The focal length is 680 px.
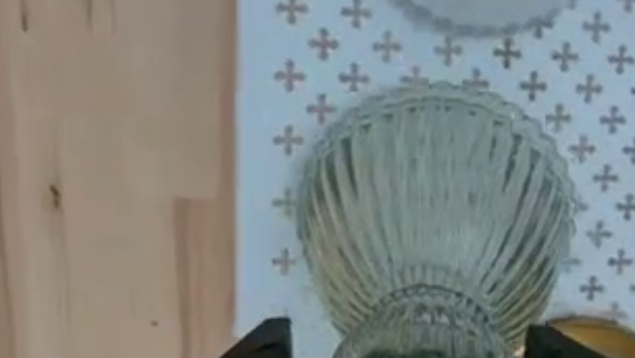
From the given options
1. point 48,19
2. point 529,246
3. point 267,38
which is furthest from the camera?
point 48,19

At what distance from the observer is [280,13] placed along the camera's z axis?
17.1 cm

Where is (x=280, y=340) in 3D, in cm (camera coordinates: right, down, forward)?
(-0.5, 2.3, 9.6)

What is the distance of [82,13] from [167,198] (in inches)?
3.40

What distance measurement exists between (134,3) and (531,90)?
0.614 ft

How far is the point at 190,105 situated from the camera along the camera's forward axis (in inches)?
12.07

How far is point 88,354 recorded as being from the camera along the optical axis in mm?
315

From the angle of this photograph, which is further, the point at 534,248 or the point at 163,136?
the point at 163,136

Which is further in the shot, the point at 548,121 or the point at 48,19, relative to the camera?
the point at 48,19

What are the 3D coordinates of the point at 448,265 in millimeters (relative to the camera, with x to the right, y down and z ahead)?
(24, 16, 120)

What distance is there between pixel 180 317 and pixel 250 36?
0.601 feet

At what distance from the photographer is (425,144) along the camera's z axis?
131mm

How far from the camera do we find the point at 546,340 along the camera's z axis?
0.095 meters

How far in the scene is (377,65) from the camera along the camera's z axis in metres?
0.176

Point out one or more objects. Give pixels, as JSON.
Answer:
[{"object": "pale green ribbed glass vase", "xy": [423, 254]}]

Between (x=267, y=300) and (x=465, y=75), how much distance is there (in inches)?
3.13

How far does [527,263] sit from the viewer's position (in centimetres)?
12.3

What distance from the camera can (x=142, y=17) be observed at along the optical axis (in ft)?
0.985
